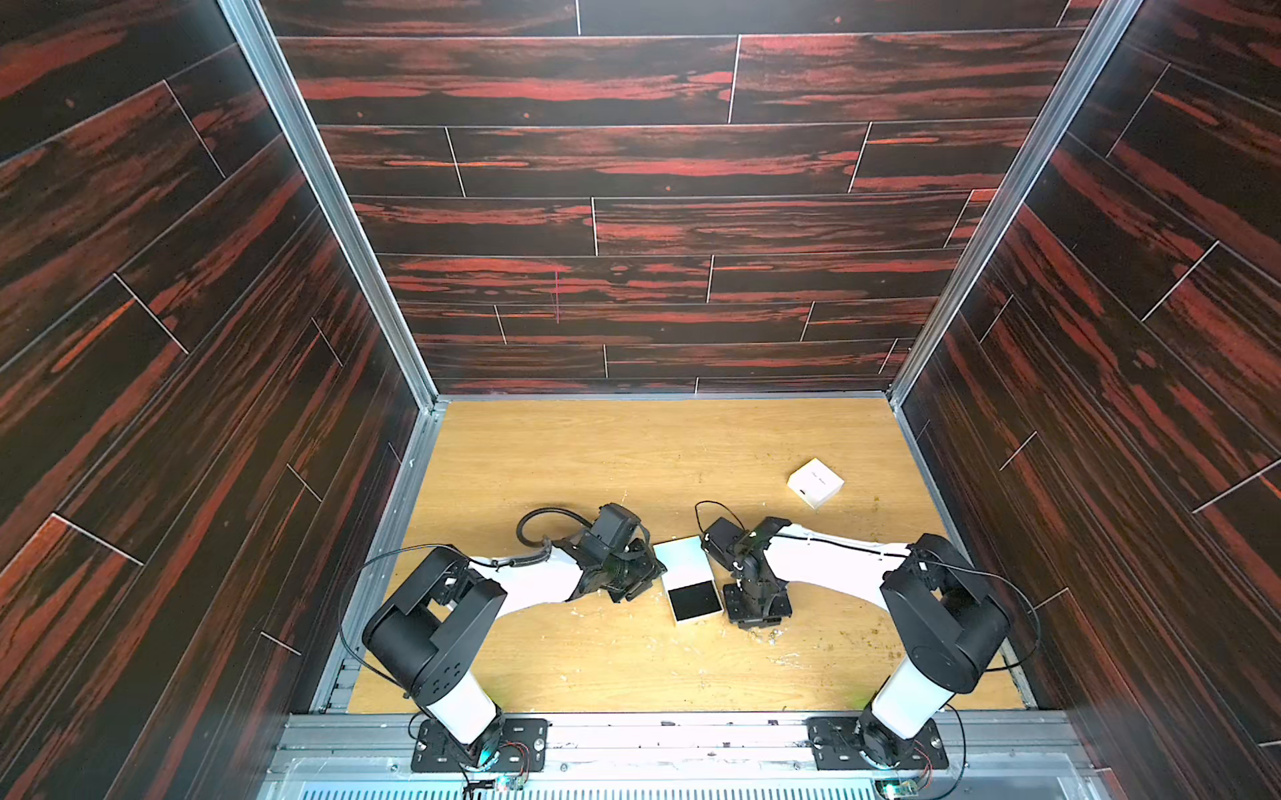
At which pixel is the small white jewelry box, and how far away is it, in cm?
(817, 483), 102.6 cm
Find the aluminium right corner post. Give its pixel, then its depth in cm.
(977, 254), 93.1 cm
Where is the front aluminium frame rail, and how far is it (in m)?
(1053, 743), 0.768 m
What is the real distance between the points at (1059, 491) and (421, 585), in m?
0.931
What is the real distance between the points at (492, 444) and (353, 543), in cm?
34.3
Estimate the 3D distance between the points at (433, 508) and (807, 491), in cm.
78.5
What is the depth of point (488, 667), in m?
0.842
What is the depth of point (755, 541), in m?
0.663
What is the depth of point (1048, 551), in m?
0.803
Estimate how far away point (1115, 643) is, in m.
0.692
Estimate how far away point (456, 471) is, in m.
1.101
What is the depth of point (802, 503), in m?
1.026
